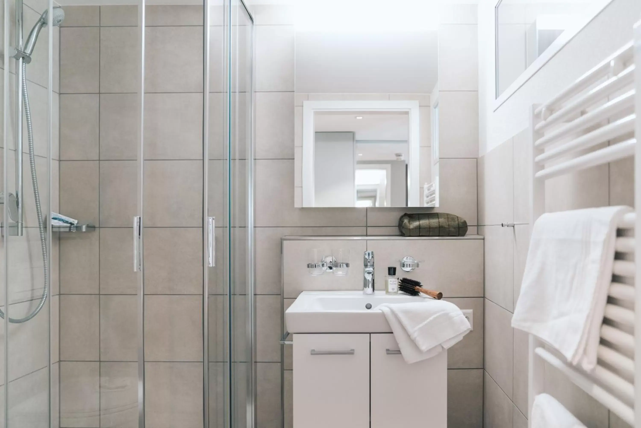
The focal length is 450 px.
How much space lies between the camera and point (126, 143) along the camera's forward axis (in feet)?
4.00

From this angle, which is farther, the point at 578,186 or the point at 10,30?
the point at 578,186

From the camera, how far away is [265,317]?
224 centimetres

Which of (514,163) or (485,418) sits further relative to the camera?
(485,418)

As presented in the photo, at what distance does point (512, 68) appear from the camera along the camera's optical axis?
71.1 inches

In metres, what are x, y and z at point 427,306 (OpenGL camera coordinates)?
(0.40, -0.35, -1.68)

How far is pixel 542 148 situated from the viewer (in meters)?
1.28

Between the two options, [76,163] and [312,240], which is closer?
[76,163]

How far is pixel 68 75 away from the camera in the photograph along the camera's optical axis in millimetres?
1078

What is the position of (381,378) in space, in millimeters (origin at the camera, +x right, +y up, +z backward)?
(229, -622, -1695)

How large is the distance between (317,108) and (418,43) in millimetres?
605

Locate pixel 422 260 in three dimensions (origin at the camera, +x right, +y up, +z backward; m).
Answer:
(0.48, -0.22, -2.12)

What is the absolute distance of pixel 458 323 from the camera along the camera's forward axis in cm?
167

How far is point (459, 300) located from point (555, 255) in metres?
1.13

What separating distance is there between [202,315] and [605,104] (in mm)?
1275

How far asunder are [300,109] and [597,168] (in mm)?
1445

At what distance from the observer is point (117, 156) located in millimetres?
1200

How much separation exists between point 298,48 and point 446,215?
1.11 m

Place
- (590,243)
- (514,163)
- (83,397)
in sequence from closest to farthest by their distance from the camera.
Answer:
(590,243) → (83,397) → (514,163)

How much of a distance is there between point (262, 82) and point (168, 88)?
3.25ft

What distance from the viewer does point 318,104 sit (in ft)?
7.36

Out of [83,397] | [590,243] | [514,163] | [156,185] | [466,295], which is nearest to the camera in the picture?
[590,243]

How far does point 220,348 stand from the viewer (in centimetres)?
163
